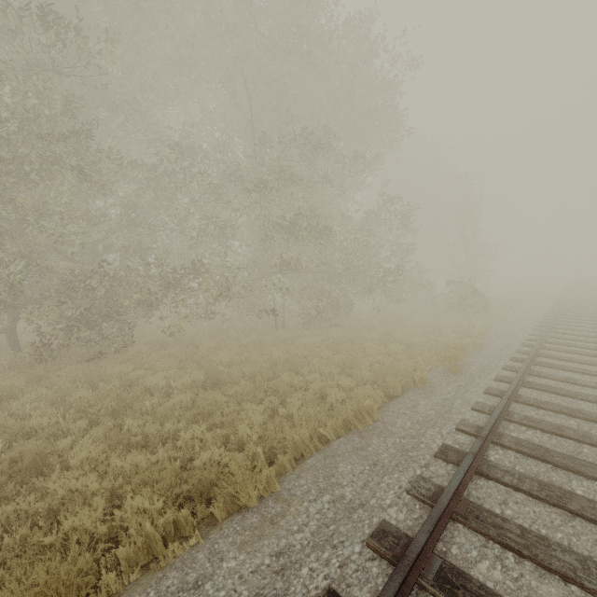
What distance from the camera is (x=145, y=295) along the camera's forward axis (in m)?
11.2

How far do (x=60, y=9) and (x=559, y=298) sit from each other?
29993mm

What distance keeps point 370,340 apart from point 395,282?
5236 mm

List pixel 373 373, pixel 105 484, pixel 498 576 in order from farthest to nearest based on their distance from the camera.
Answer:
pixel 373 373, pixel 105 484, pixel 498 576

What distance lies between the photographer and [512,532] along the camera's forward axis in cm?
328

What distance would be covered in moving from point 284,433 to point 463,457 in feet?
9.71

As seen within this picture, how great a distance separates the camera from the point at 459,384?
759 cm

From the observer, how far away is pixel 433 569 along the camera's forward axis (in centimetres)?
289

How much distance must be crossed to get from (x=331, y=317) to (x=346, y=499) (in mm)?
12506

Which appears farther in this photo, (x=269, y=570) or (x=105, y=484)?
(x=105, y=484)

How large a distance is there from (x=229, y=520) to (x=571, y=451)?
5.30 metres

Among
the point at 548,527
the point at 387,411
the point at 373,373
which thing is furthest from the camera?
the point at 373,373

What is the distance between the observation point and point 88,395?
748 centimetres

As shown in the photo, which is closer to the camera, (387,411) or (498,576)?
(498,576)

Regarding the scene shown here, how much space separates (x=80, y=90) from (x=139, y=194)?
3852 millimetres

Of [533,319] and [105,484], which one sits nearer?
[105,484]

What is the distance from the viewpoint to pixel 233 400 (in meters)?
7.62

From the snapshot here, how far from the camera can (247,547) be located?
338 centimetres

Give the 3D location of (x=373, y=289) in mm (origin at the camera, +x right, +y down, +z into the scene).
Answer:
(3868, -456, 15375)

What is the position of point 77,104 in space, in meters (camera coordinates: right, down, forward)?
(-5.64, -4.95, 7.64)

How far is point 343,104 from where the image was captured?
14711 millimetres

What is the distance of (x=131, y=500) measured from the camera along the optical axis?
13.1 feet

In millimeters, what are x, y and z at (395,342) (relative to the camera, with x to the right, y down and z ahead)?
(3845, 1748, 11773)
